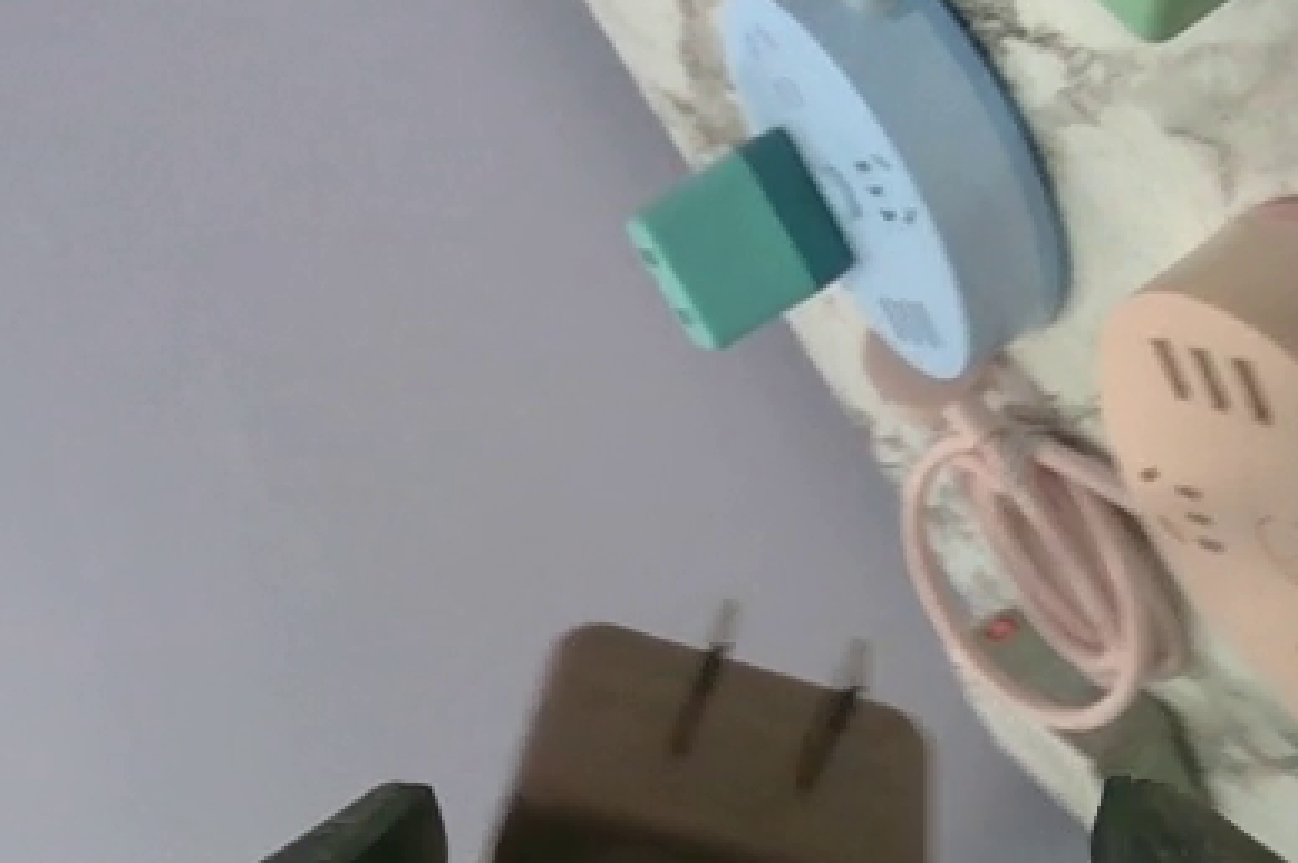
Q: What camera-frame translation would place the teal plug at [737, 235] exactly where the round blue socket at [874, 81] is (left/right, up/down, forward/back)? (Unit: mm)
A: Right: 34 mm / up: 16 mm / back: 63 mm.
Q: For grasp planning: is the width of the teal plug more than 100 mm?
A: No.
